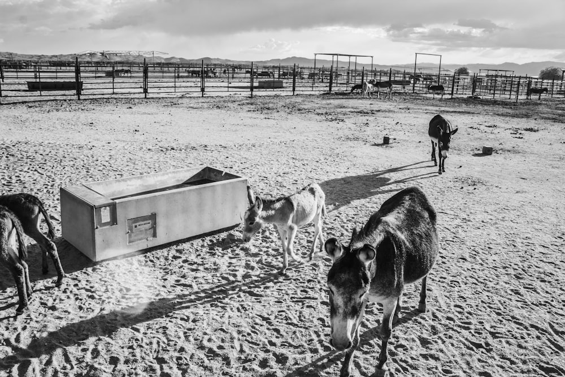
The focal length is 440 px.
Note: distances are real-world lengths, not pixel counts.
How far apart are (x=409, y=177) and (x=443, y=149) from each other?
1425 mm

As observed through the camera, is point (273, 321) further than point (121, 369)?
Yes

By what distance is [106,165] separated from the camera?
10109 mm

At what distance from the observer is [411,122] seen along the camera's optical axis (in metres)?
19.5

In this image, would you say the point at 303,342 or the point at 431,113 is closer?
the point at 303,342

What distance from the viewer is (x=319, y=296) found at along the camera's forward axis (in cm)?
539

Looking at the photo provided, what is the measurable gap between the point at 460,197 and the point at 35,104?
1904 centimetres

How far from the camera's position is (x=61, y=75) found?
144 feet

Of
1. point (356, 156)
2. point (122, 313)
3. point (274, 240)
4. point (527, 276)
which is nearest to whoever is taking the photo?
point (122, 313)

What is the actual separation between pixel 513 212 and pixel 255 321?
20.1ft

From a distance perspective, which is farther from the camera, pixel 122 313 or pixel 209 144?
pixel 209 144

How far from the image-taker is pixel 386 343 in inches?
160

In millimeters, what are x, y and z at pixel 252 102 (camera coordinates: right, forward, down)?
(-1712, 24906, -4896)

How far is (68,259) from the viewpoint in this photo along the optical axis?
6.02 metres

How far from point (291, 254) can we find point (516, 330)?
9.41 feet

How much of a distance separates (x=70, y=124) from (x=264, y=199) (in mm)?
12455

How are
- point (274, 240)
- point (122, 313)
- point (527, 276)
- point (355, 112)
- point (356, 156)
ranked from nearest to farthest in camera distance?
point (122, 313)
point (527, 276)
point (274, 240)
point (356, 156)
point (355, 112)

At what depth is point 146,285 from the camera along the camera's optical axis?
215 inches

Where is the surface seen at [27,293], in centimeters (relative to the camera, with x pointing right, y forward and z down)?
(-290, 502, 120)

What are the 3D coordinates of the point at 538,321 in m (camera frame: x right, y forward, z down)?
(2.86, 4.92, 1.49)

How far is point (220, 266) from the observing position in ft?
20.0

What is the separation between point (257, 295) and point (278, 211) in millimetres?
1172

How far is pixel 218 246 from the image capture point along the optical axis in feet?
22.1
